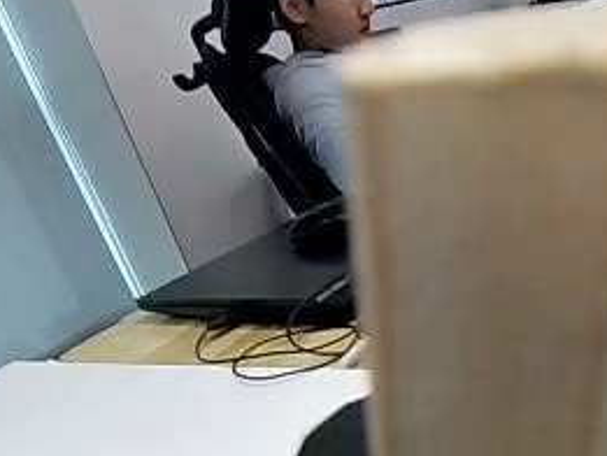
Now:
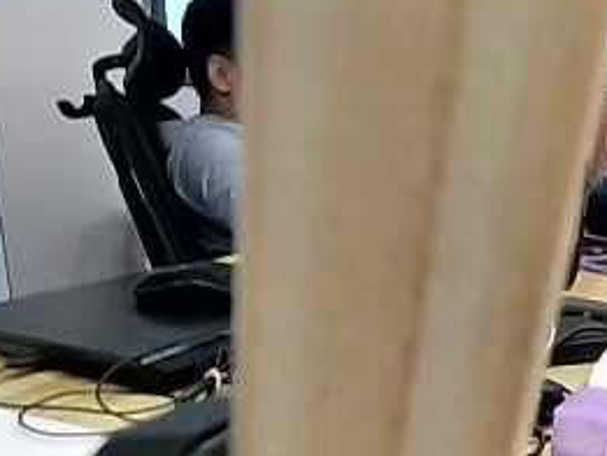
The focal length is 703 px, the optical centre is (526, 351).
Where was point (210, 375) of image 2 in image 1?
hidden
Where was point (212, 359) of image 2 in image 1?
hidden
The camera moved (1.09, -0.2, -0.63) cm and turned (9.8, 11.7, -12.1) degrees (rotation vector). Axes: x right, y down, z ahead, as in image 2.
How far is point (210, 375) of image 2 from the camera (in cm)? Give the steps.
Same point in image 1: hidden, so can't triangulate
Estimated depth ≈ 58.6 cm
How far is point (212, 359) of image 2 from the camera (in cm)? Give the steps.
Same point in image 1: hidden, so can't triangulate
Estimated depth ≈ 62.7 cm
